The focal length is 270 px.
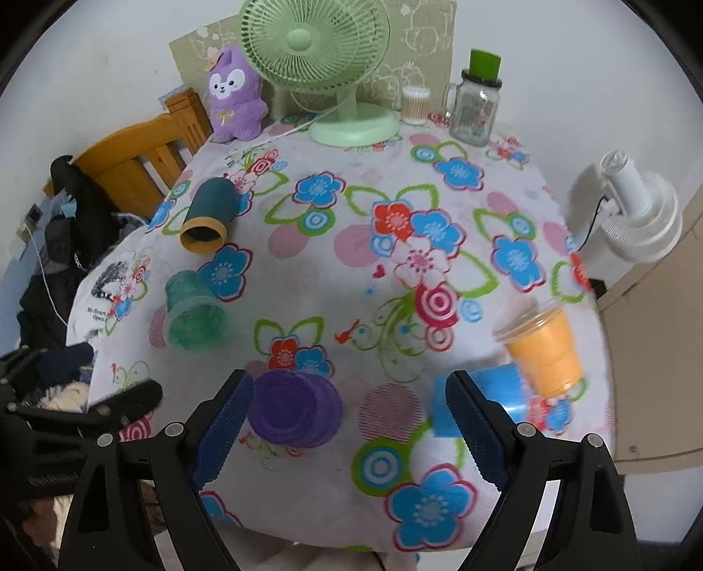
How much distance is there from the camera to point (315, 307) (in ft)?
0.934

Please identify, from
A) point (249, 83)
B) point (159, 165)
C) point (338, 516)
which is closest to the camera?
point (338, 516)

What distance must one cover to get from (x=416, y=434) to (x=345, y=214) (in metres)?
0.272

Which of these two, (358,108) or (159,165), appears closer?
(358,108)

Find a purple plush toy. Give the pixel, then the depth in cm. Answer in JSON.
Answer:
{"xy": [235, 97], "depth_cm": 38.2}

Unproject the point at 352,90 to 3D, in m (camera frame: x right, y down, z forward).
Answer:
(0.006, -0.366, 0.367)

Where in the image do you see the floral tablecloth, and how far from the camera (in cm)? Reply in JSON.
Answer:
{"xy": [374, 272], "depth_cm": 29.7}

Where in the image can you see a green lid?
(485, 64)

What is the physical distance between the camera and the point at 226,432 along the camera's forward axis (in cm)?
8.3

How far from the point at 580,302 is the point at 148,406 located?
442 mm

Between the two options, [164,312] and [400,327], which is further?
[164,312]

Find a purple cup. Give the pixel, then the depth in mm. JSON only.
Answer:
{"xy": [295, 409], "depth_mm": 165}

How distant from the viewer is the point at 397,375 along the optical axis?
246 mm

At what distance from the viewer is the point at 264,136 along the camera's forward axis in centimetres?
46.7

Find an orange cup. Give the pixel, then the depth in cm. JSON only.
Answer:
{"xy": [543, 347], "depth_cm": 18.8}

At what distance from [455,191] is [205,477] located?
409mm

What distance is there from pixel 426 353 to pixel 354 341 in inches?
2.84

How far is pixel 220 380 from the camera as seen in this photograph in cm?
25.5

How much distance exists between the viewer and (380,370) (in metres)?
0.250

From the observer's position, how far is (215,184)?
1.068 ft

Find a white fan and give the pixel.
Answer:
[637, 220]

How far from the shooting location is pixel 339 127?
1.364ft

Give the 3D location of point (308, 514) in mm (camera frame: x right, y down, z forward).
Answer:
(-38, 199, 191)
